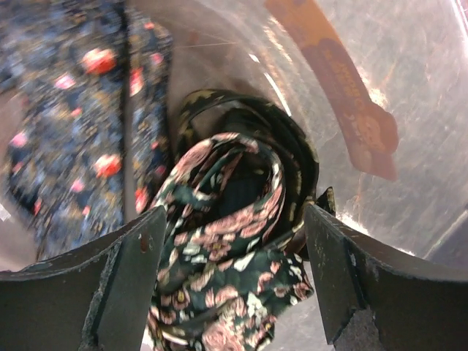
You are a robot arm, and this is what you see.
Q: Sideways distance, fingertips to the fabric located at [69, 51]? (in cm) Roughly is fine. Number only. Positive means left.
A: +12
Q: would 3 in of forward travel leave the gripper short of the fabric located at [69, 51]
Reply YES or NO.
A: YES
